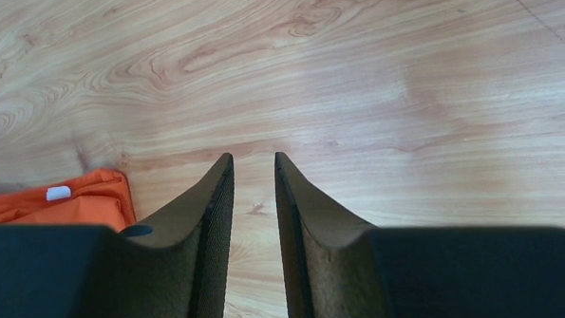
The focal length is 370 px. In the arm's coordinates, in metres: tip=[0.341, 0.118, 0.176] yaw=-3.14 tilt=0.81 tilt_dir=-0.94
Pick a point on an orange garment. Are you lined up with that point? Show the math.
Orange garment: pixel (100, 200)
Spot straight below the gripper: (366, 98)
Gap right in the picture: about -0.308 m
Gap up in the picture: about -0.157 m
Picture right, in the arm's axes = (cos(yaw), sin(yaw)) = (cos(-3.14), sin(-3.14)) = (-1.000, -0.002)
Picture up, in the arm's axes = (-sin(yaw), cos(yaw)) = (0.002, -1.000)
Move = gap right * picture right + gap up * picture up = -0.308 * (-1.000, -0.002) + (-0.157) * (0.002, -1.000) = (0.308, 0.158) m
Goal = tip + move = (0.341, 0.118) + (0.308, 0.158) = (0.649, 0.276) m
Distance to move = sqrt(0.308^2 + 0.158^2) = 0.346 m
Lined up (within 0.02 m)? 0.346 >= 0.02, so no
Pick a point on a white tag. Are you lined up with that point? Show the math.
White tag: pixel (62, 192)
Spot straight below the gripper: (366, 98)
Gap right in the picture: about -0.394 m
Gap up in the picture: about -0.167 m
Picture right, in the arm's axes = (cos(yaw), sin(yaw)) = (cos(-3.14), sin(-3.14)) = (-1.000, -0.002)
Picture up, in the arm's axes = (-sin(yaw), cos(yaw)) = (0.002, -1.000)
Move = gap right * picture right + gap up * picture up = -0.394 * (-1.000, -0.002) + (-0.167) * (0.002, -1.000) = (0.394, 0.168) m
Goal = tip + move = (0.341, 0.118) + (0.394, 0.168) = (0.735, 0.286) m
Distance to move = sqrt(0.394^2 + 0.168^2) = 0.428 m
Lined up (within 0.02 m)? 0.428 >= 0.02, so no
